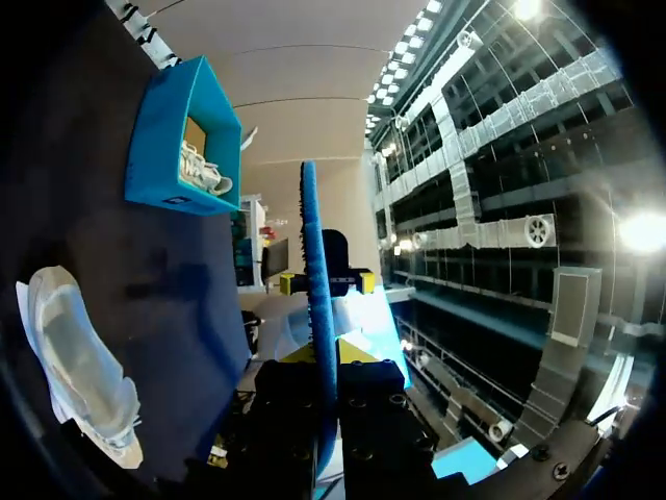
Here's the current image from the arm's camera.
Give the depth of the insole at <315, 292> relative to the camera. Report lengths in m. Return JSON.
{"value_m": 0.08}
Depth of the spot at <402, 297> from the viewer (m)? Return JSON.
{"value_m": 6.96}
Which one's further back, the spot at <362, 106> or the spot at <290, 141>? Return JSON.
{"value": "spot at <290, 141>"}
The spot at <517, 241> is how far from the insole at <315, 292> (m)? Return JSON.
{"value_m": 4.90}
